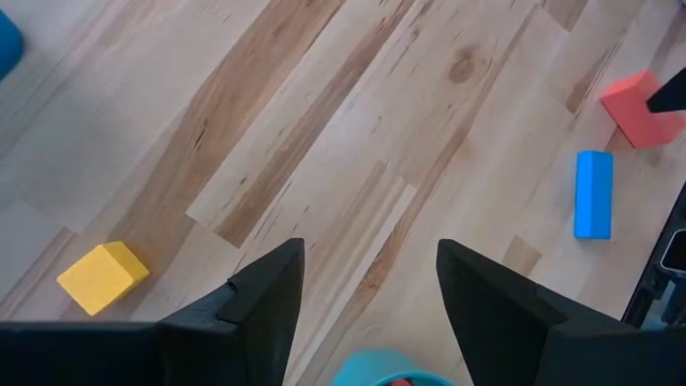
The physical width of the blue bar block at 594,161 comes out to 2.9 cm.
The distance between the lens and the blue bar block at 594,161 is 29.7 cm.
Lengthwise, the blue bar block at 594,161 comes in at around 7.5 cm.
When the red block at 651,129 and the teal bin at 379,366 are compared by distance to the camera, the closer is the teal bin.
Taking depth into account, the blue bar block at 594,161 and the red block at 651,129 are 6.1 cm apart.
